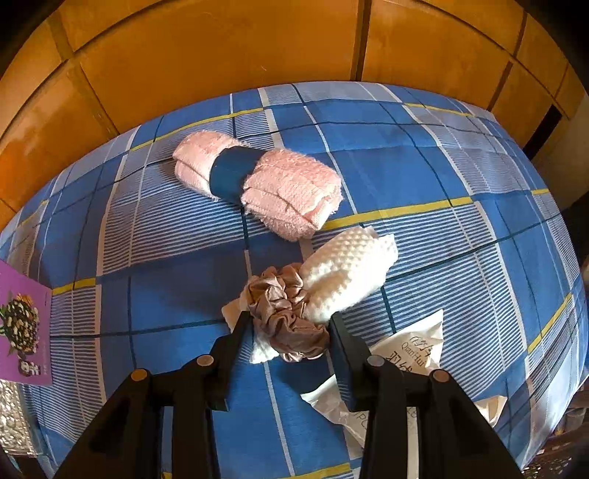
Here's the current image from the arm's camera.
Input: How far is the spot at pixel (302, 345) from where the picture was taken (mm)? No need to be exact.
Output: 104 millimetres.
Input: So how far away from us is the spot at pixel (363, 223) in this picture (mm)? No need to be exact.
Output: 151 millimetres.
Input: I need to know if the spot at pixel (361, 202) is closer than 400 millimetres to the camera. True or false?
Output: True.
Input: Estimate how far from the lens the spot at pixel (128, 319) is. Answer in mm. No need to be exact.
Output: 128 millimetres.
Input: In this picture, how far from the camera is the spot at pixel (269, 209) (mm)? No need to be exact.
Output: 131 millimetres.
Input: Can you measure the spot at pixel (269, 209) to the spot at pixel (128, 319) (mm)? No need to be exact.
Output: 127 millimetres.
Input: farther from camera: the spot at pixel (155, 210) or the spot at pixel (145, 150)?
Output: The spot at pixel (145, 150).
